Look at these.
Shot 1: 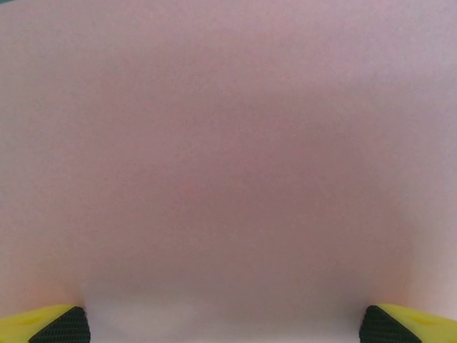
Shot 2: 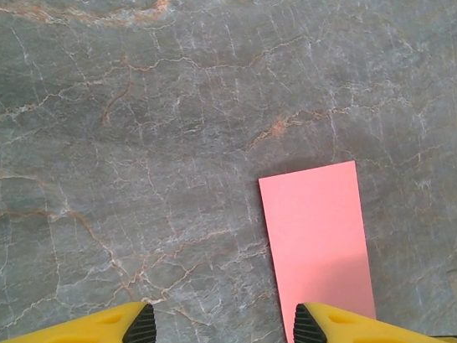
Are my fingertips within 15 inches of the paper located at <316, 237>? yep
